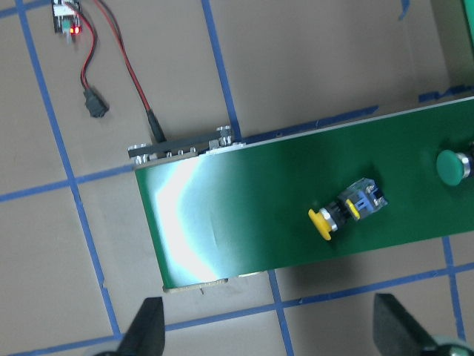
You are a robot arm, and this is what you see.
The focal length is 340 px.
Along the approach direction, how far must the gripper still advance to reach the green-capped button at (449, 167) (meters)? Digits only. 0.216
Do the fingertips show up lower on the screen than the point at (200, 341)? no
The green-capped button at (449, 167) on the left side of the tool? no
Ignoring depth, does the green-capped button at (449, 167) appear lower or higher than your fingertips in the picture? higher
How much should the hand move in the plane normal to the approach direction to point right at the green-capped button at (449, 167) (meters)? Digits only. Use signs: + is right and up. 0.212, 0.047
